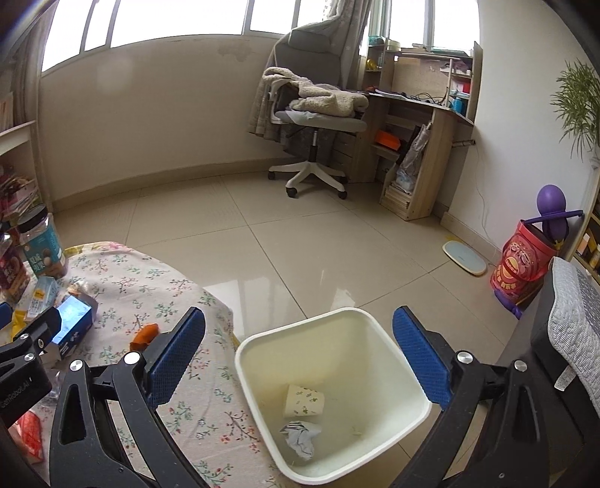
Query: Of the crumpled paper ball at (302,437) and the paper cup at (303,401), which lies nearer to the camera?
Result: The crumpled paper ball, it seems.
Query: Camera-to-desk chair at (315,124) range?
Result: Close to 1.078 m.
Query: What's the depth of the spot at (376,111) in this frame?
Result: Its depth is about 1.418 m.
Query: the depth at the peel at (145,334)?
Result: I'd say 0.248 m.
